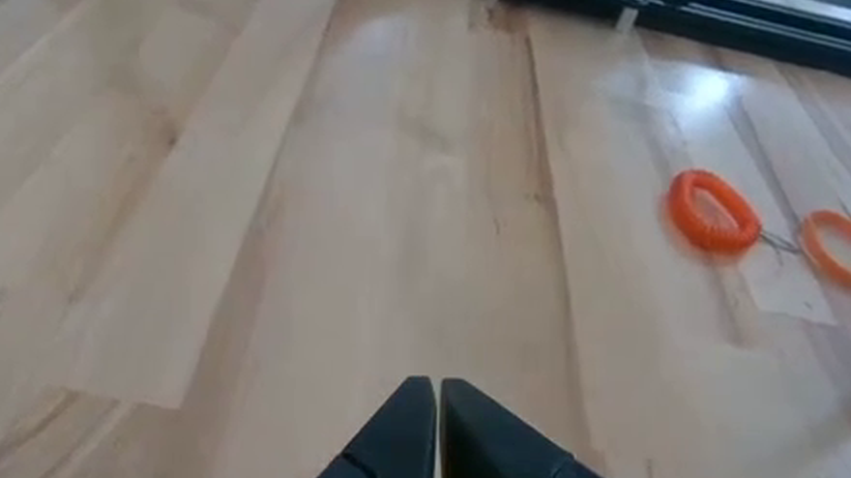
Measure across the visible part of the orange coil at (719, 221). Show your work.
Real size ~ 5.2 cm
Edge pixels: (676, 178), (746, 248)
Apparent size = sqrt((746 - 676)**2 + (248 - 178)**2) = 99 px
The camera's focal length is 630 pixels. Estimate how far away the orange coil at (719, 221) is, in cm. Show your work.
Depth = focal length * real size / apparent size = 630 * 5.2 / 99 = 33.1 cm
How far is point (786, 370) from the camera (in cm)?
26.3
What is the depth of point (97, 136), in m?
0.283
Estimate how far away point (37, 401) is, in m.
0.192
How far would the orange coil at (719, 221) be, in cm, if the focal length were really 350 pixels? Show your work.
Depth = focal length * real size / apparent size = 350 * 5.2 / 99 = 18.4 cm
